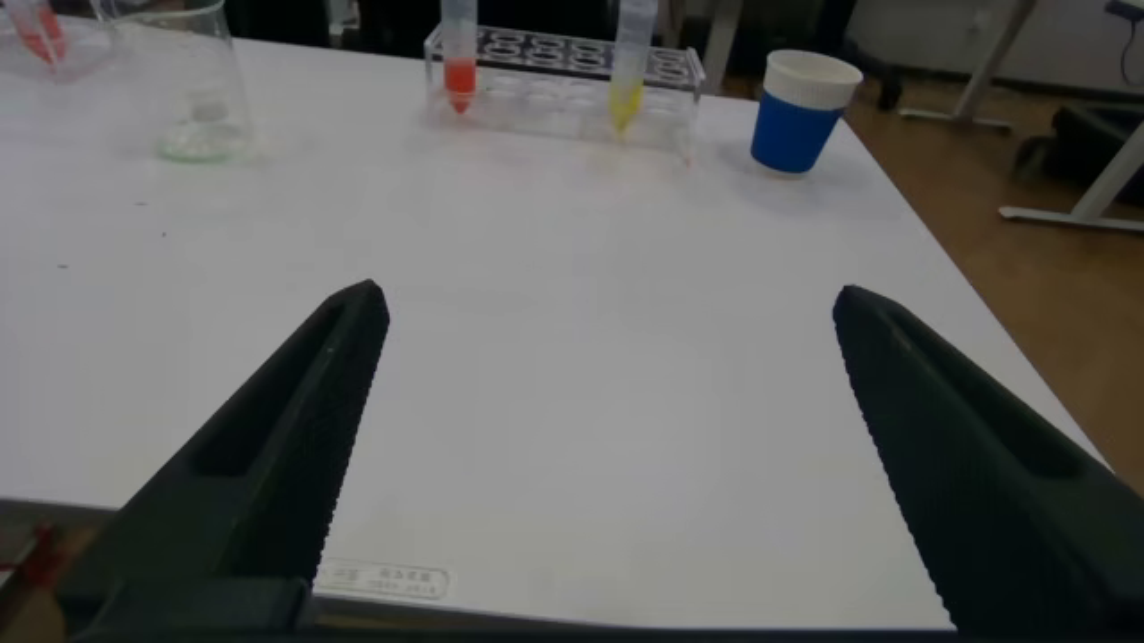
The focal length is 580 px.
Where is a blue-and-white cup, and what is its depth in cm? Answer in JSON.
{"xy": [812, 81], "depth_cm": 45.4}
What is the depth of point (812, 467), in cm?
28.9
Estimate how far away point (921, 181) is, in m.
2.24
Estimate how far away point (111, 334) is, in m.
0.31
